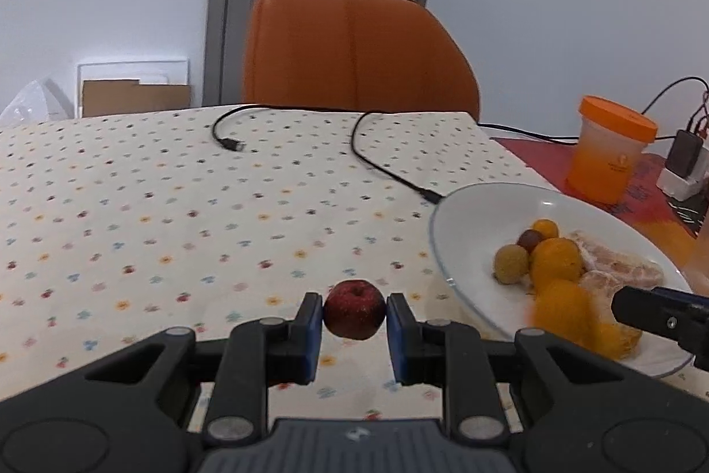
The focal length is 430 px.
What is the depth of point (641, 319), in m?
0.162
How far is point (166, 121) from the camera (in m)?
0.448
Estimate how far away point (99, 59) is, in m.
1.403
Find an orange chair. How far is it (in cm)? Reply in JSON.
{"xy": [356, 48], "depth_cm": 71.0}
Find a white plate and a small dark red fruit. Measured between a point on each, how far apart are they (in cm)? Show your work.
White plate: pixel (456, 221), depth ≈ 29.6 cm
Small dark red fruit: pixel (354, 310), depth ≈ 14.4 cm
Gap in the image plane ≈ 7.4 cm
Depth gap = 29.6 - 14.4 = 15.2 cm
Total distance = sqrt(gap in the image plane^2 + depth gap^2) = sqrt(7.4^2 + 15.2^2) = 16.9 cm
